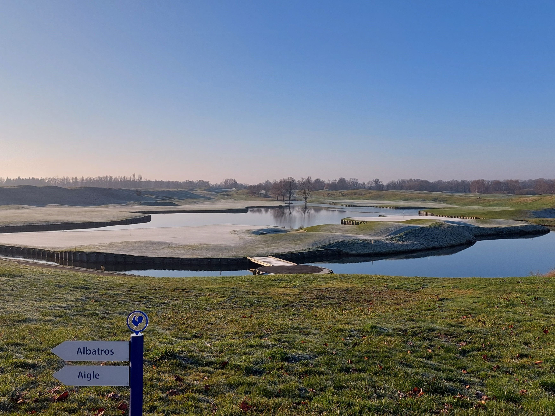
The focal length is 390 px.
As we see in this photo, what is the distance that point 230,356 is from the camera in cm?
828

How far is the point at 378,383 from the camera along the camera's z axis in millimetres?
6953

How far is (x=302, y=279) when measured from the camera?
71.7ft

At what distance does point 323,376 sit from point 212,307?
708 cm

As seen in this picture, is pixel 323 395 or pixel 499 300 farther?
pixel 499 300

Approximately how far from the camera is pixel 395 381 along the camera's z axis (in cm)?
704

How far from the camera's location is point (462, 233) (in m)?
51.9

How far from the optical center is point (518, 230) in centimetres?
5947

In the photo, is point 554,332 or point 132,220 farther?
point 132,220

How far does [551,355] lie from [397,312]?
4.77m

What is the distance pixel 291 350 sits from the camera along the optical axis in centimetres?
868

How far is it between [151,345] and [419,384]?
18.0 feet

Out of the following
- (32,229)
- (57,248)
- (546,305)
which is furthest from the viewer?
(32,229)

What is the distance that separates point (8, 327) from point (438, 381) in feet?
30.4

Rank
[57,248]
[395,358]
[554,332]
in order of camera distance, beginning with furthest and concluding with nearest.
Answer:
[57,248], [554,332], [395,358]

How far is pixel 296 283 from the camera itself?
20380 mm

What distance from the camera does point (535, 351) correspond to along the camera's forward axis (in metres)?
8.60

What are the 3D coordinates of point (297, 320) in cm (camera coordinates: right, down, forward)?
(58, 329, 1163)

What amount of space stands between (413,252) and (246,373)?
3862cm

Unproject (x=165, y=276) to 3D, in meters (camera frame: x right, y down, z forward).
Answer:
(-7.94, 4.89, 28.15)

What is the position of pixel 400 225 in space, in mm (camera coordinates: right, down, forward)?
(16361, 2319, 52067)

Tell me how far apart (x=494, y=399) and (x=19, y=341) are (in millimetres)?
8967

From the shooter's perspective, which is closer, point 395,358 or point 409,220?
point 395,358
